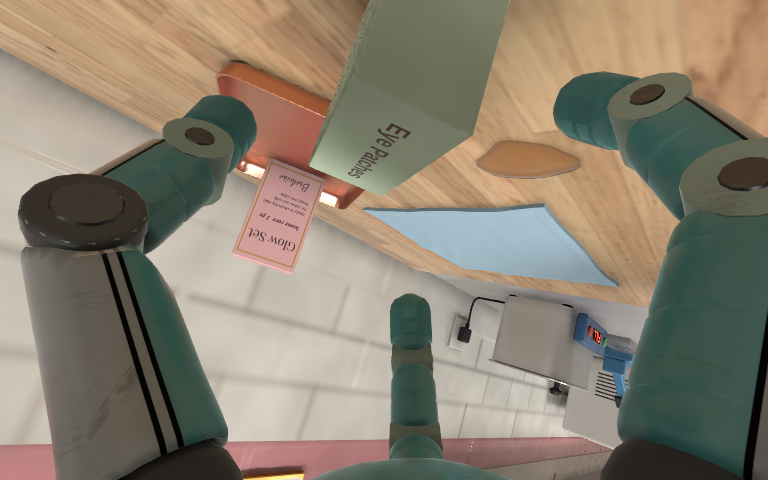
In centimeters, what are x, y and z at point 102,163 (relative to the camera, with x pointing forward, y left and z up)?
(46.4, 33.8, 9.2)

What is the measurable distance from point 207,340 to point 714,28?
24.39 inches

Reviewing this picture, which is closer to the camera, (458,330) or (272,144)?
(272,144)

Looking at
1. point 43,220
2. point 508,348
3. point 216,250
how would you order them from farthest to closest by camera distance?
1. point 508,348
2. point 216,250
3. point 43,220

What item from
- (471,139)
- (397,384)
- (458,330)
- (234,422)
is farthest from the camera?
(458,330)

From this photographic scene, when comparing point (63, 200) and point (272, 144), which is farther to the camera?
point (272, 144)

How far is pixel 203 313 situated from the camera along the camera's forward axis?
565mm

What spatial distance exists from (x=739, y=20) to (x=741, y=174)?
141 millimetres

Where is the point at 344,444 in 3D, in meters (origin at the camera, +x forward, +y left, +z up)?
(0.794, 0.081, -0.420)

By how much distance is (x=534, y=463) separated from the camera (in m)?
1.606

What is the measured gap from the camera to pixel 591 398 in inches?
61.87

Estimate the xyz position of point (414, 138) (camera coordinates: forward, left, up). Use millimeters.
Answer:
(128, -10, 34)

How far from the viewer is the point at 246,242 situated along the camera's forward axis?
431mm

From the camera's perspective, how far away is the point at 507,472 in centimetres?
141.0

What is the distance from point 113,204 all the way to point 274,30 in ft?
0.691

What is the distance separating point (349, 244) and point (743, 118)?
2.051 feet

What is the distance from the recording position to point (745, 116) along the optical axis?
193 mm

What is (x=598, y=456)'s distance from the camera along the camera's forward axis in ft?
7.943

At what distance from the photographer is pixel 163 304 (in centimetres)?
6.2

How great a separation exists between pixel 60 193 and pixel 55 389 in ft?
0.108

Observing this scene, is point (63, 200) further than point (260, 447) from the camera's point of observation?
No

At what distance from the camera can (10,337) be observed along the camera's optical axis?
416 millimetres
